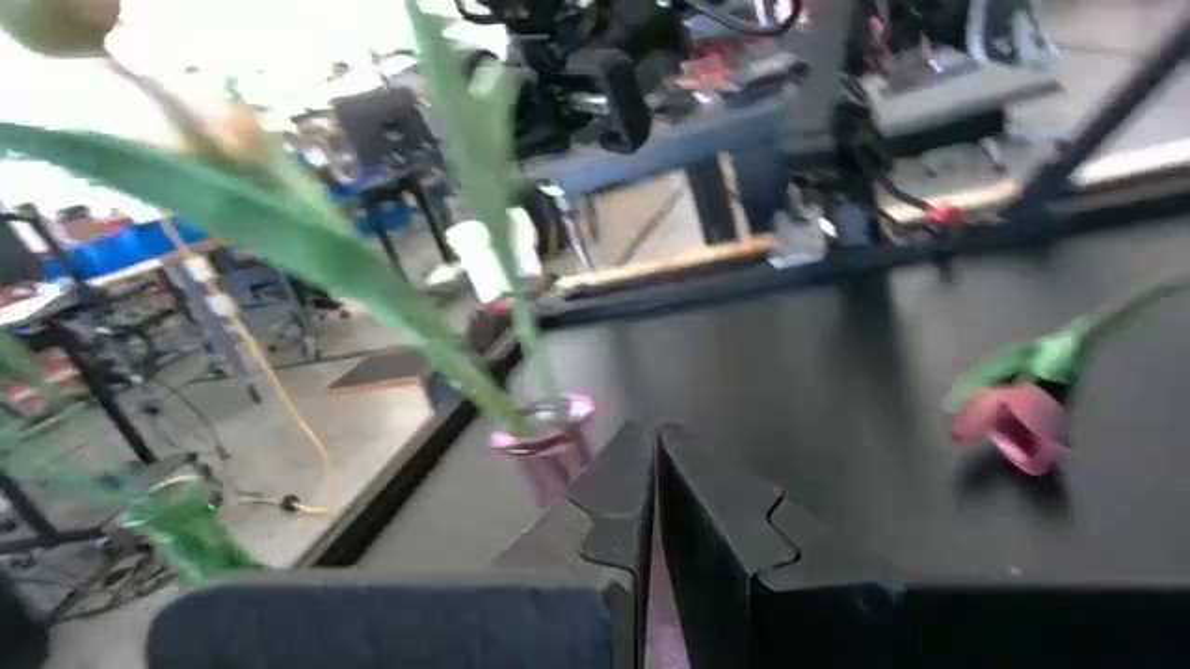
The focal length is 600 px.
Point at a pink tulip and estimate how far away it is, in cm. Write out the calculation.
Position in the image: (1014, 417)
Edges: (1001, 451), (1032, 386)
Size in pixels = √((1032 - 1001)² + (451 - 386)²) = 72 px
Real size ≈ 3.7 cm
Depth = focal length × real size / size in pixels = 600 × 3.7 / 72 = 30.8 cm
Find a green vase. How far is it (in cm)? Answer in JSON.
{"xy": [171, 517], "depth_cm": 28.7}
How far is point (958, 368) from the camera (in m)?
0.394
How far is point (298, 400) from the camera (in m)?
3.326
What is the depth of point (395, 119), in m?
3.819
